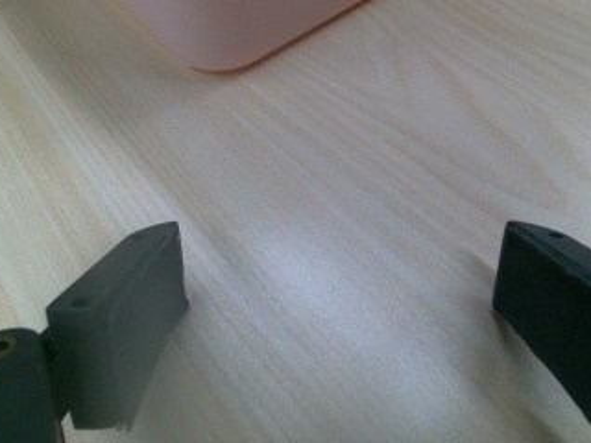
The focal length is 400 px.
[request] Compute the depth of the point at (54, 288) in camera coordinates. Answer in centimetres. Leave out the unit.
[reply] 11.0
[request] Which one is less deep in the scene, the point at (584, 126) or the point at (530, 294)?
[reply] point at (530, 294)
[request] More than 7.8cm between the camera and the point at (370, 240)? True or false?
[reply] true
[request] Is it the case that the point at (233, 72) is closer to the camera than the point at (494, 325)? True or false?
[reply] false
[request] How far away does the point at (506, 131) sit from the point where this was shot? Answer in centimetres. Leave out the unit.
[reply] 13.1
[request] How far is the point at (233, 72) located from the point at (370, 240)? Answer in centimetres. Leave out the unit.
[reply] 8.1
